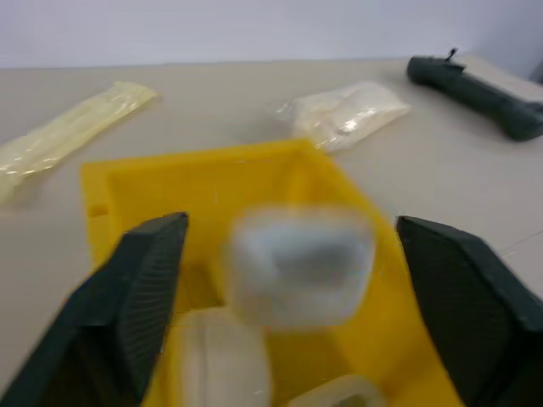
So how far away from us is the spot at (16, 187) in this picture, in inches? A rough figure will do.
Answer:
10 in.
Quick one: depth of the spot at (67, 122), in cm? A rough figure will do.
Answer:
Estimated at 32 cm.
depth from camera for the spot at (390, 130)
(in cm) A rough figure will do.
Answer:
About 42 cm from the camera.
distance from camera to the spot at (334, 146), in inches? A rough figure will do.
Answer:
Its depth is about 14 in.
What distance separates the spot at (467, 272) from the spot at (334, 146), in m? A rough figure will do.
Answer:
Around 0.29 m.
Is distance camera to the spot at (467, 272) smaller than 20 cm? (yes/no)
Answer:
yes
